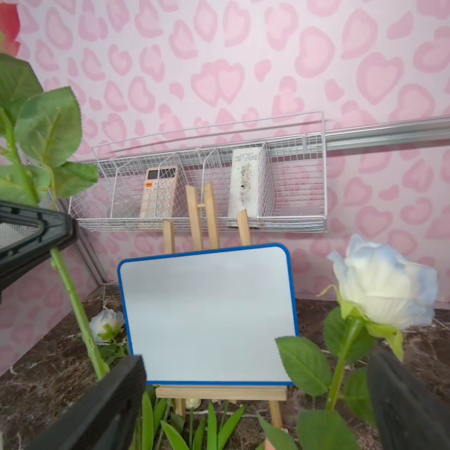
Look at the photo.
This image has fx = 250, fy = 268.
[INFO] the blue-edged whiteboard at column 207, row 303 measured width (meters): 0.21
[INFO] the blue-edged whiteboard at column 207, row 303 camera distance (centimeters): 41
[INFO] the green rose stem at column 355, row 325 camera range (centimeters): 18
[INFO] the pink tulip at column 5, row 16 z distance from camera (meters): 0.18
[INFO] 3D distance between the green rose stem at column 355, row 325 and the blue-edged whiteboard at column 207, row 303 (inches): 11
